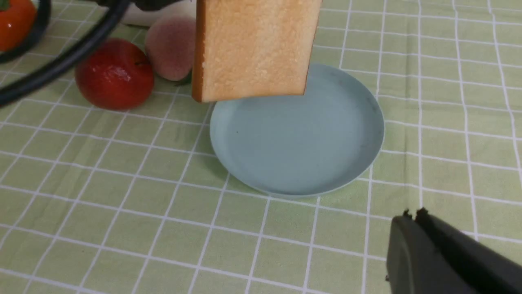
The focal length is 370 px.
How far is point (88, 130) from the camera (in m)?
0.438
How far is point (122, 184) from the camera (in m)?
0.391
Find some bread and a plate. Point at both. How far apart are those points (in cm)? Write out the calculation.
Bread: pixel (254, 33), depth: about 27.1 cm
Plate: pixel (298, 143), depth: about 40.4 cm
Difference in the image plane: about 8.8 cm
Depth difference = 40.4 - 27.1 = 13.3 cm
Total distance = sqrt(difference in the image plane^2 + depth difference^2) = sqrt(8.8^2 + 13.3^2) = 15.9 cm
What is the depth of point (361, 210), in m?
0.356
